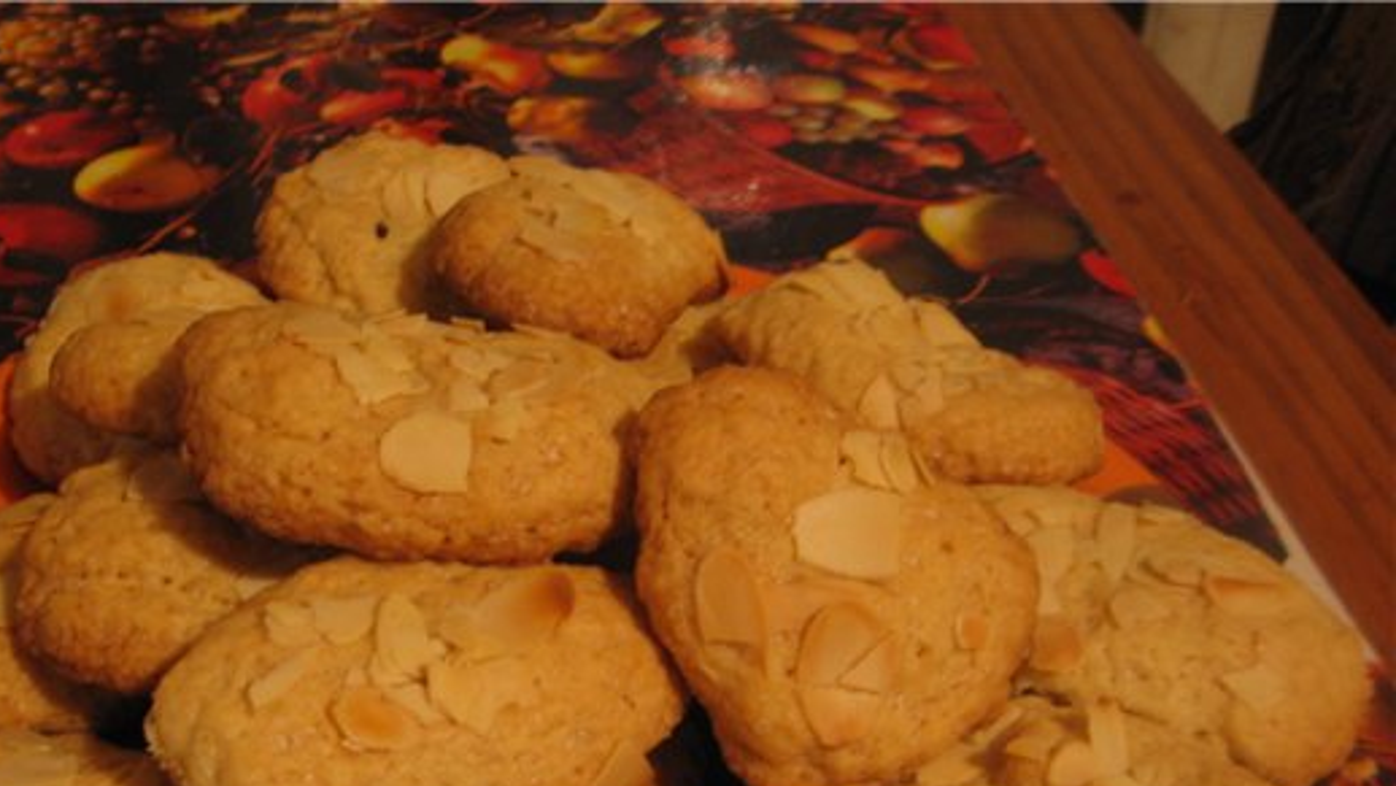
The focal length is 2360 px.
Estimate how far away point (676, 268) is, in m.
0.39
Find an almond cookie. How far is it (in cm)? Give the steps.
Position in the image: (411, 714)
Opposite edges: (152, 746), (676, 682)
Apparent size = √((676 - 152)² + (746 - 682)²) = 528 px
Physical size ≈ 7.2 cm
Depth = focal length × physical size / apparent size = 2360 × 7.2 / 528 = 32.2 cm
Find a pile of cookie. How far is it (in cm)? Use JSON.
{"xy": [554, 673], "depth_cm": 32.4}
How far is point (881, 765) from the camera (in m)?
0.33
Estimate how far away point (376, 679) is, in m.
0.32
